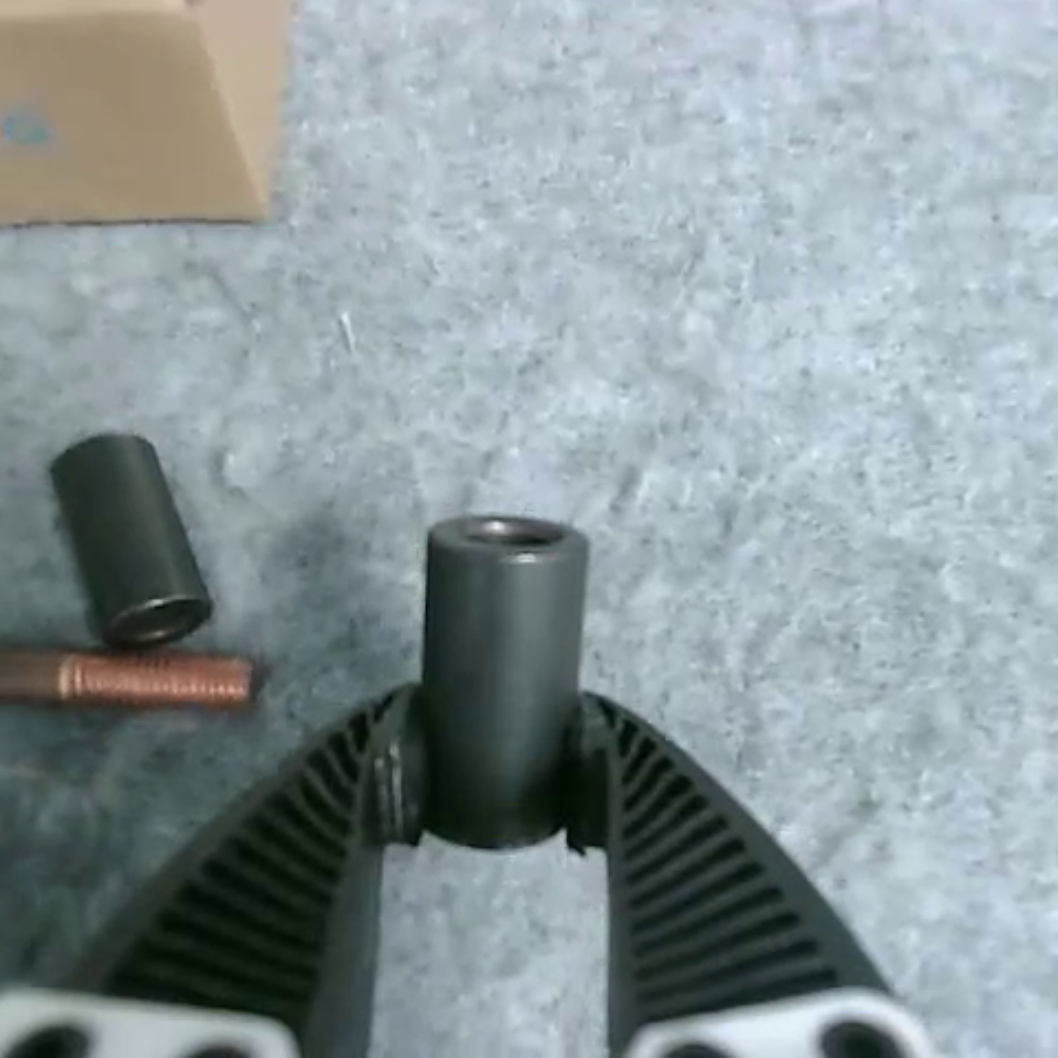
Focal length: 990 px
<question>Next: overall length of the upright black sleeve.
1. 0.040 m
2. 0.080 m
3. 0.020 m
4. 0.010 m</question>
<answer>1</answer>
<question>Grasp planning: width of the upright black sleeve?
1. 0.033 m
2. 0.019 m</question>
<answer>2</answer>
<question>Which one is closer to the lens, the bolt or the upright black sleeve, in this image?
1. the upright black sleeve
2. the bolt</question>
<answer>1</answer>
